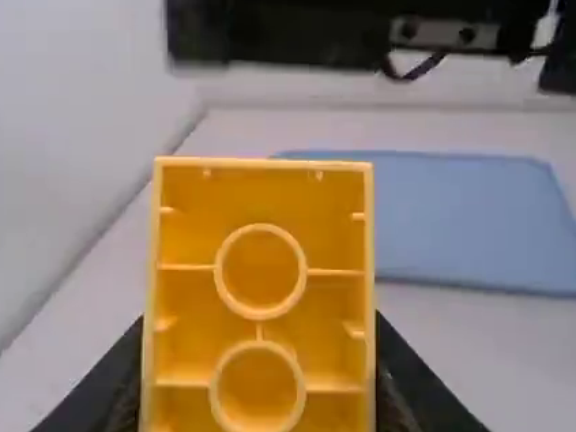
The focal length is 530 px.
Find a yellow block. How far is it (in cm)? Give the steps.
Location: (258, 376)
Edges: (147, 311), (374, 316)
Apparent size = √((374 − 147)² + (316 − 311)²) = 227 px
Real size ≈ 3.2 cm
Depth = focal length × real size ÷ apparent size = 530 × 3.2 ÷ 227 = 7.5 cm
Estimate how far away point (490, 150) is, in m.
0.79
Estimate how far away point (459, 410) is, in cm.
6.0
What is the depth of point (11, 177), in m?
0.55
